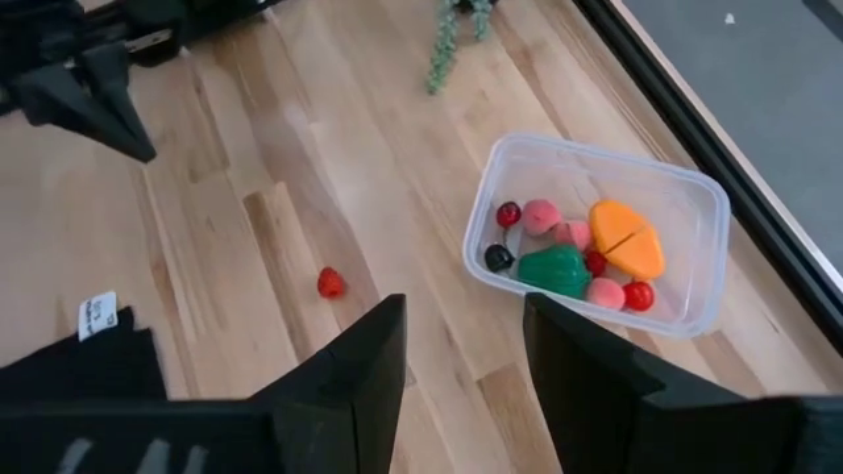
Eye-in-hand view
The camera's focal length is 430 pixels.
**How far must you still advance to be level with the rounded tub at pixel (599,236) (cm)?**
roughly 23.8 centimeters

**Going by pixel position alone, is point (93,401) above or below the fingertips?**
below

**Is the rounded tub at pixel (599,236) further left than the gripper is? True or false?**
false

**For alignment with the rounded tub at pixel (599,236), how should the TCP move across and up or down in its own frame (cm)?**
right 13.0 centimeters; down 6.8 centimeters

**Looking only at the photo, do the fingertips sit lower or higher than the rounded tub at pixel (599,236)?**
lower

